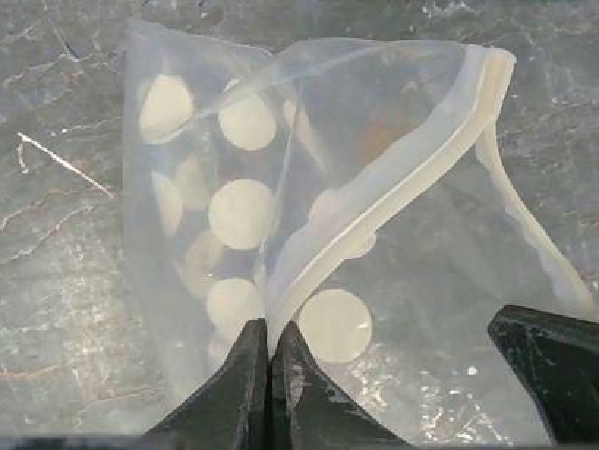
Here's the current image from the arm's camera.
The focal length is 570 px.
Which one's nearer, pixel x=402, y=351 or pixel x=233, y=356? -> pixel x=233, y=356
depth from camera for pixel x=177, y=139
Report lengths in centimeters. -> 36.5
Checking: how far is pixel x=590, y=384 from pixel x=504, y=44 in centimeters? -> 30.4
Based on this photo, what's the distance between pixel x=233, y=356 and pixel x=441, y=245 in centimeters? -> 30.6
